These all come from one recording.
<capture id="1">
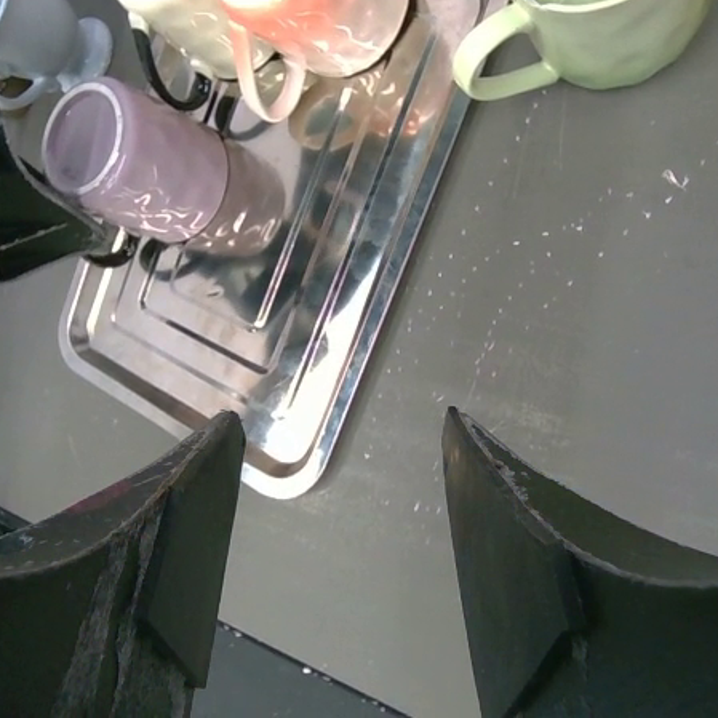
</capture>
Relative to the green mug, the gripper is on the left.
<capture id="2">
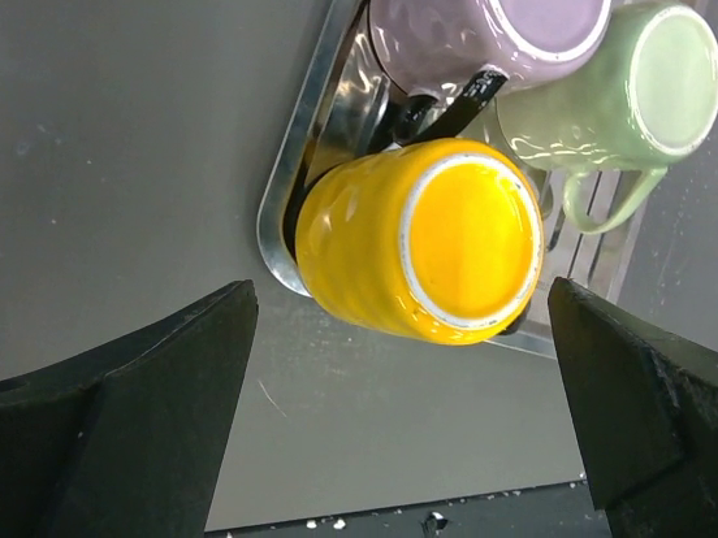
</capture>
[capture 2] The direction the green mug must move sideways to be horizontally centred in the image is left.
